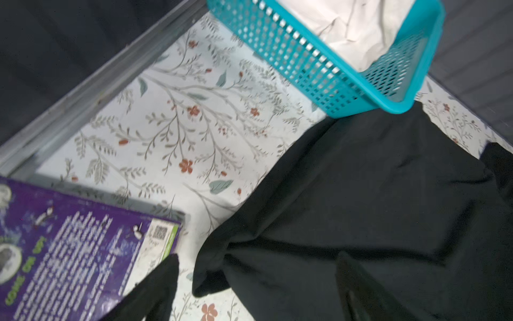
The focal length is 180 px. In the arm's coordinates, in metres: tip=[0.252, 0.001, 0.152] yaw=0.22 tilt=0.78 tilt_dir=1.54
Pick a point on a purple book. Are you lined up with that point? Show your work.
Purple book: pixel (81, 249)
Going straight down, the gripper lands at: (230, 240)
Offset right in the picture ≈ -0.141 m
Offset up in the picture ≈ -0.004 m
Picture right, in the arm's axes = (cos(yaw), sin(yaw)) = (cos(0.22), sin(0.22)) = (0.976, 0.218)
Picture up, in the arm's axes = (-sin(yaw), cos(yaw)) = (-0.218, 0.976)
Move = offset right · picture right + offset up · picture up = -0.141 · (0.976, 0.218) + (-0.004) · (-0.218, 0.976) = (-0.137, -0.035) m
Target = tip + move = (0.252, 0.001) + (-0.137, -0.035) = (0.115, -0.034) m
Distance to move = √((-0.137)² + (-0.035)²) = 0.141 m
Lined up (within 0.02 m)? 0.141 ≥ 0.02, so no
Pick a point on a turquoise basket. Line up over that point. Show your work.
Turquoise basket: pixel (346, 91)
Going straight down, the gripper lands at: (230, 240)
Offset right in the picture ≈ 0.142 m
Offset up in the picture ≈ 0.170 m
Picture right, in the arm's axes = (cos(yaw), sin(yaw)) = (cos(0.22), sin(0.22)) = (0.976, 0.218)
Picture up, in the arm's axes = (-sin(yaw), cos(yaw)) = (-0.218, 0.976)
Move = offset right · picture right + offset up · picture up = 0.142 · (0.976, 0.218) + 0.170 · (-0.218, 0.976) = (0.102, 0.197) m
Target = tip + move = (0.252, 0.001) + (0.102, 0.197) = (0.354, 0.198) m
Distance to move = √(0.102² + 0.197²) = 0.222 m
Already lined up (within 0.02 m)? 0.222 ≥ 0.02, so no
